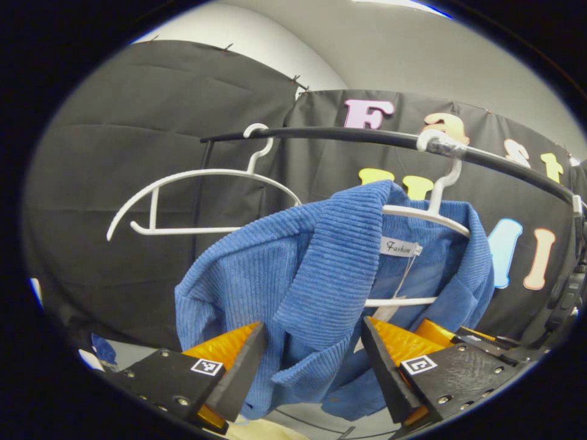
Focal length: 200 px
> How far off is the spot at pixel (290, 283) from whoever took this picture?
The depth is 13.2 cm.
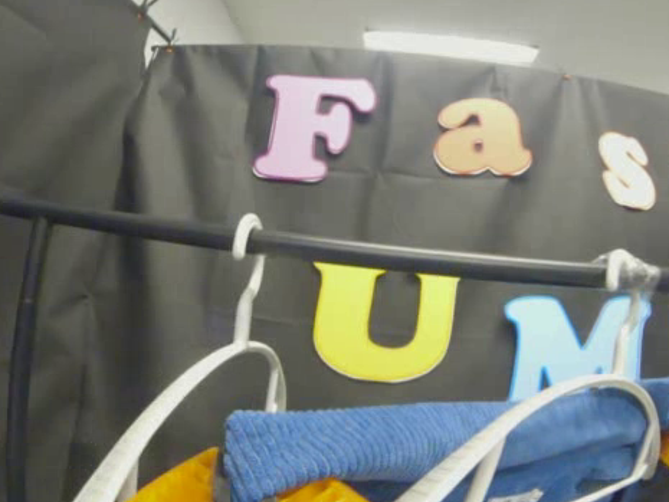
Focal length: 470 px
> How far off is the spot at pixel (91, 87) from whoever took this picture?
The depth is 91.4 cm.
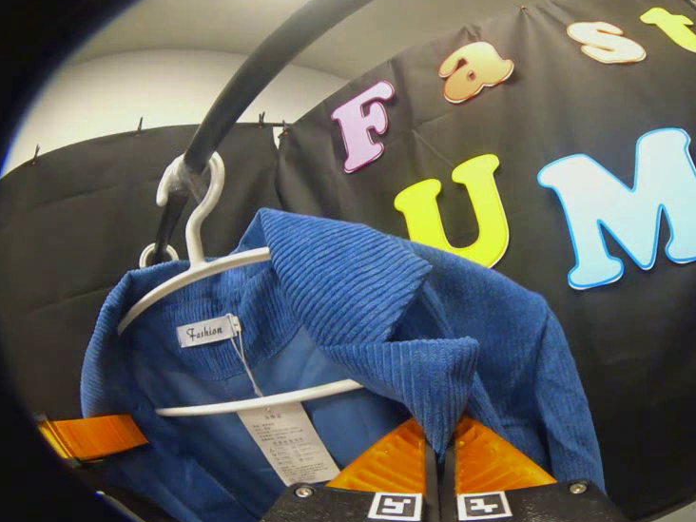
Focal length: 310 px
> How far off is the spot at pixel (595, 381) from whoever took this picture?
The depth is 41.7 cm.
